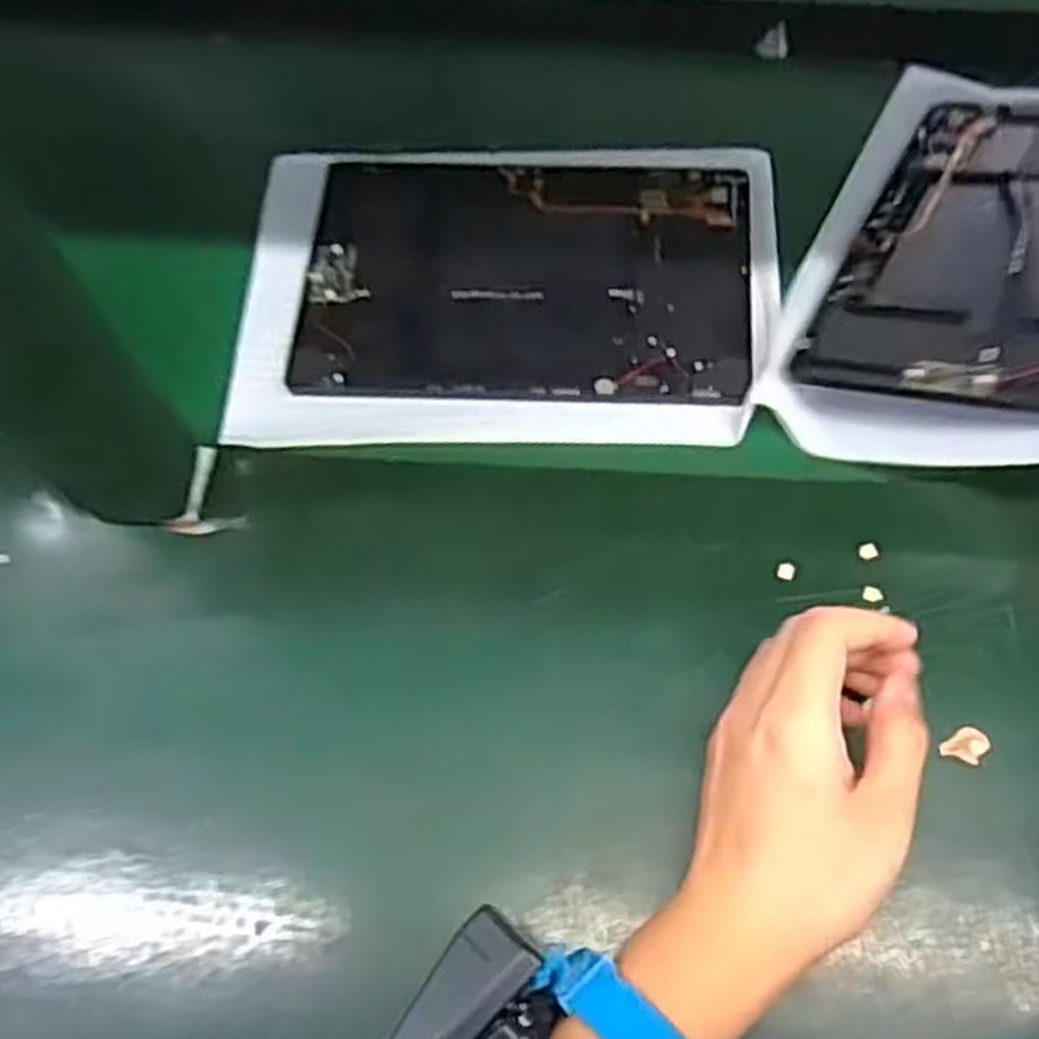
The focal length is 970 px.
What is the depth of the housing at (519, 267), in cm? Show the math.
Opposite edges: (302, 281), (751, 293)
Actual size ≈ 24.1 cm
Size in the image = √((751 − 302)² + (293 − 281)²) = 449 px
Distance = focal length × actual size / size in the image = 970 × 24.1 / 449 = 52.1 cm
